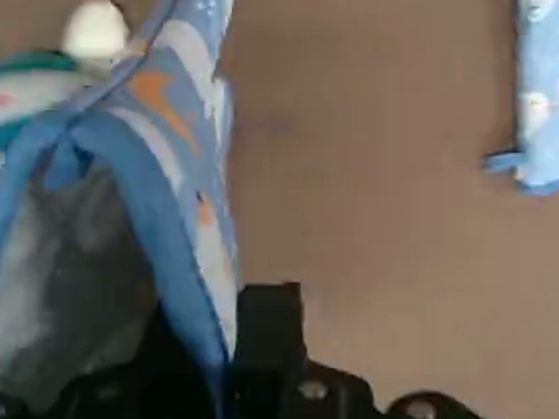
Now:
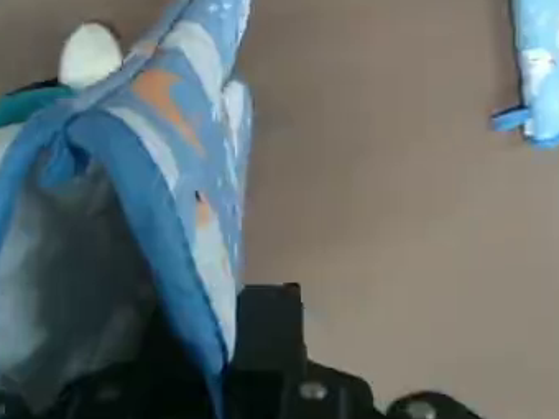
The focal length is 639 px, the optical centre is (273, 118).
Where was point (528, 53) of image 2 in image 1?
[527, 96]
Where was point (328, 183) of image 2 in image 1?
[312, 197]
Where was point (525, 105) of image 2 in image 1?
[518, 149]
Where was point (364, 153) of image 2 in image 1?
[352, 173]
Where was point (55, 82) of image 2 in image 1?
[56, 52]
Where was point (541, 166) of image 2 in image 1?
[529, 215]
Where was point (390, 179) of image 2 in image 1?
[375, 204]
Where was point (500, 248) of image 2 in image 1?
[478, 293]
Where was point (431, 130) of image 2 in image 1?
[422, 160]
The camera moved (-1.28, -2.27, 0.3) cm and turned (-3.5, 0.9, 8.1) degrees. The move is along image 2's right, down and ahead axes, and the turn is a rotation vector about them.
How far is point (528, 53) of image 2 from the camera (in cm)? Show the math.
Same point in image 1: (527, 96)
Lens distortion: small
With the camera's turn undone = (527, 96) rotated by (3.5, -0.9, -8.1) degrees = (509, 22)
Parallax in y = 22 - 53 = -31 px
Pixels from centre = 22 - 118 = -96 px
Depth = (focal length * move down - pixels from centre * move ahead) / parallax = (639 * (-2.27) - (-96) * 0.3) / (-31) = (-1450.53 - (-28.8)) / (-31) = -1421.73 / (-31) = 45.9 cm
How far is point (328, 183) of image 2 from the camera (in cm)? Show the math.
Same point in image 1: (312, 197)
Lens distortion: small
With the camera's turn undone = (312, 197) rotated by (3.5, -0.9, -8.1) degrees = (310, 152)
Parallax in y = 152 - 183 = -31 px
Pixels from centre = 152 - 118 = 34 px
Depth = (focal length * move down - pixels from centre * move ahead) / parallax = (639 * (-2.27) - 34 * 0.3) / (-31) = (-1450.53 - 10.2) / (-31) = -1460.73 / (-31) = 47.1 cm
